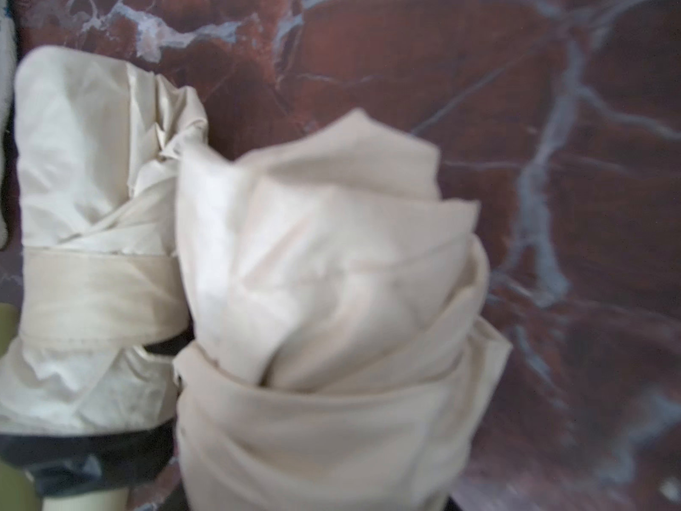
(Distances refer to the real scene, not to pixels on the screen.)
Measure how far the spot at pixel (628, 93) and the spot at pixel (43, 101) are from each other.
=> 17.3 cm
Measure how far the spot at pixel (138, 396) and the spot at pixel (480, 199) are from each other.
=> 12.9 cm
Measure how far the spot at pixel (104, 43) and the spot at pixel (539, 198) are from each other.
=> 22.2 cm
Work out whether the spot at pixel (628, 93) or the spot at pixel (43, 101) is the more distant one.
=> the spot at pixel (628, 93)
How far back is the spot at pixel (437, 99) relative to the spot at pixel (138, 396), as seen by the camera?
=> 2.2 cm
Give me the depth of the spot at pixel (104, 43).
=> 14.7 cm
